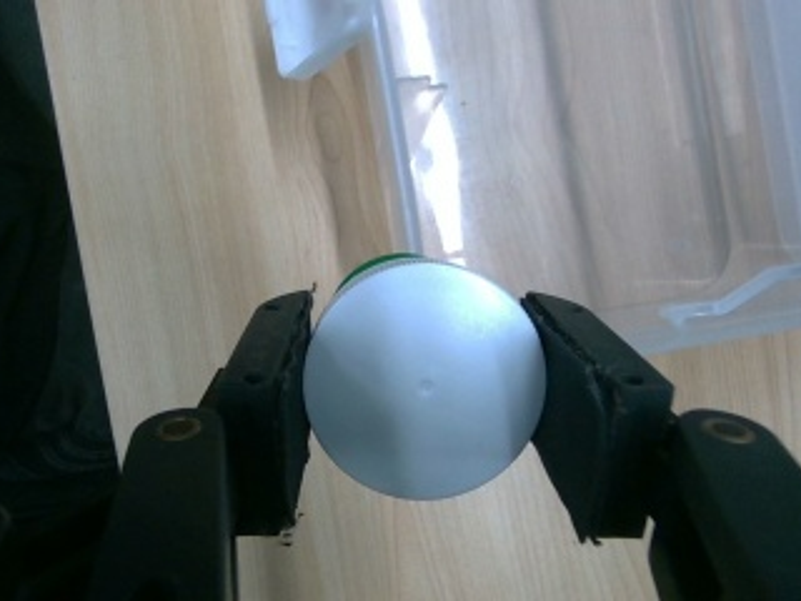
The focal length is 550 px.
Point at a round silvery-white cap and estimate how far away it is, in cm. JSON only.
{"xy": [424, 369], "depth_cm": 8.7}
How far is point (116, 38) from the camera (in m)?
0.271
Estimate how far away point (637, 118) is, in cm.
28.2
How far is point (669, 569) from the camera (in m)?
0.068
